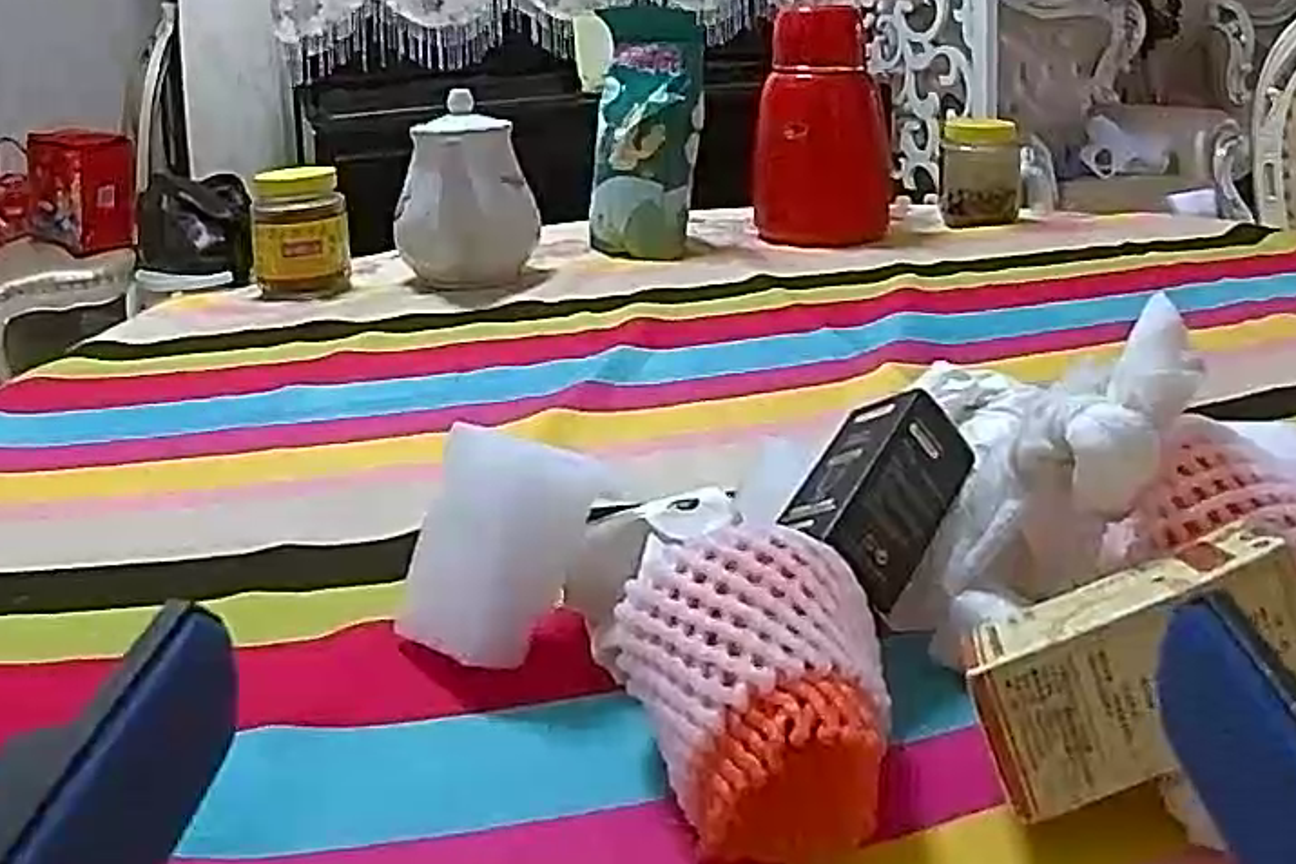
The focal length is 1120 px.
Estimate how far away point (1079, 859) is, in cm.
28.1
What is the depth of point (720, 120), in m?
2.864
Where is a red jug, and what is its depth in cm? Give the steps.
Location: (818, 122)
Edges: (758, 125), (883, 125)
Apparent size = 883 − 758 = 125 px
Actual size ≈ 12.3 cm
Distance from the camera = focal length × actual size ÷ apparent size = 1120 × 12.3 ÷ 125 = 110.2 cm
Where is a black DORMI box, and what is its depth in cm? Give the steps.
Location: (889, 475)
Edges: (823, 455), (936, 530)
Apparent size = √((936 − 823)² + (530 − 455)²) = 136 px
Actual size ≈ 5.0 cm
Distance from the camera = focal length × actual size ÷ apparent size = 1120 × 5.0 ÷ 136 = 41.2 cm
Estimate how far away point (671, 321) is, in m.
0.845
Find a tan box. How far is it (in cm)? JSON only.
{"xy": [1061, 678], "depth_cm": 28.1}
